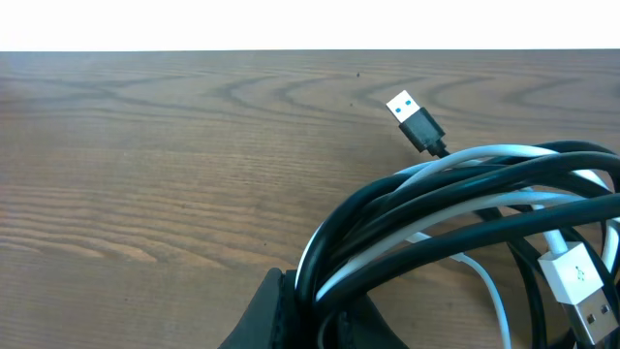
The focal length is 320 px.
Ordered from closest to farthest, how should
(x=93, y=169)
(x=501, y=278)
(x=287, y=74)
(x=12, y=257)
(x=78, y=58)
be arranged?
(x=501, y=278) → (x=12, y=257) → (x=93, y=169) → (x=287, y=74) → (x=78, y=58)

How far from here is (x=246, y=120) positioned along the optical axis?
42.0cm

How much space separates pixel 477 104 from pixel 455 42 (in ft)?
0.375

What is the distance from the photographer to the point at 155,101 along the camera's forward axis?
1.491 feet

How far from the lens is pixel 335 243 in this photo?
0.088 metres

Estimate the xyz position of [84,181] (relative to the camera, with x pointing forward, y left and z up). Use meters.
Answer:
(0.384, 0.281, -0.008)

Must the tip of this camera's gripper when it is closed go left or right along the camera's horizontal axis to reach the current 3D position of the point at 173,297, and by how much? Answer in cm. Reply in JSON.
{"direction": "left", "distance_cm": 13.3}

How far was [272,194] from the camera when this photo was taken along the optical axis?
1.164 ft

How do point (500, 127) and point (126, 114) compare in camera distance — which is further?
point (126, 114)

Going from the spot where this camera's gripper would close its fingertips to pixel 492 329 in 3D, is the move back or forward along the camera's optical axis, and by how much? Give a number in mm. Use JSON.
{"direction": "forward", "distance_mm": 172}

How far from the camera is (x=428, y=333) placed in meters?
0.269

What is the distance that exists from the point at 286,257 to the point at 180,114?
258 millimetres

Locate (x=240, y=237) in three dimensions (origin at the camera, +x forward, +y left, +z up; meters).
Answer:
(0.330, 0.076, -0.066)

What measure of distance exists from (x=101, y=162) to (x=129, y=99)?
0.113m

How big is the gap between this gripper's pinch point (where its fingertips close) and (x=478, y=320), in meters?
0.246

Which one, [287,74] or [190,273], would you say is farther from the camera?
[287,74]

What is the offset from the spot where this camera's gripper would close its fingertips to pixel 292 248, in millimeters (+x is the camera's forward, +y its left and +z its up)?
(224, 20, -41)

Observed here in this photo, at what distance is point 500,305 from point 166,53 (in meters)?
0.567

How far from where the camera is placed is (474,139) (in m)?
0.376

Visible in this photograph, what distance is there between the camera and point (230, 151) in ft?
1.288

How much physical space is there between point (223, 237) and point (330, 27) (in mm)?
332

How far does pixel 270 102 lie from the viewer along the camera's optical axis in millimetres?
435

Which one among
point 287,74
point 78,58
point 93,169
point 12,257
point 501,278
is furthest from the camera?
point 78,58

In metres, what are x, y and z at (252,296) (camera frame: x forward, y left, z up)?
(0.296, 0.057, -0.114)

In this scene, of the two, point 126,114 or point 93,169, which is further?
point 126,114

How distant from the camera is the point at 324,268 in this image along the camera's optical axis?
0.272ft

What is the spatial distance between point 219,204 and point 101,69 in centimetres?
34.9
